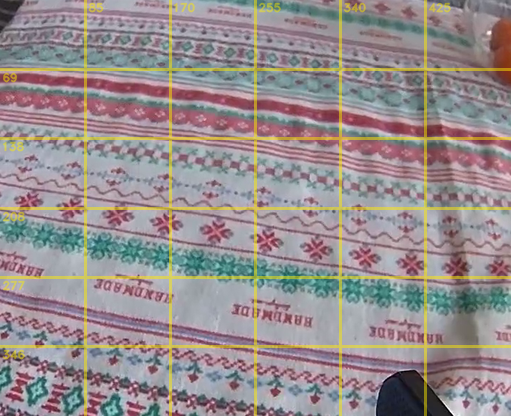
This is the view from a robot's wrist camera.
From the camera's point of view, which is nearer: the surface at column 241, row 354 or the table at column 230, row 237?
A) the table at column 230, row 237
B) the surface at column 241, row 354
B
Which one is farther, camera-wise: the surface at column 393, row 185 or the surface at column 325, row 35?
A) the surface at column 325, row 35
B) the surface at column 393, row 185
A
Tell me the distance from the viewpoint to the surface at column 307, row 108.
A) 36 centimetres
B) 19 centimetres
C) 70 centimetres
A
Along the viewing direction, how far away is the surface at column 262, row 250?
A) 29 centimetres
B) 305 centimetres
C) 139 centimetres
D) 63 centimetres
A
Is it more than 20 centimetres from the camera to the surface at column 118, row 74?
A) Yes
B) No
A
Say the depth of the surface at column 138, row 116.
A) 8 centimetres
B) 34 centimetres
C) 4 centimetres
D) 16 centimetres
B
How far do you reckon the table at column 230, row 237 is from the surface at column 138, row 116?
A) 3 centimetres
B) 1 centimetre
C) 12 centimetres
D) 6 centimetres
C
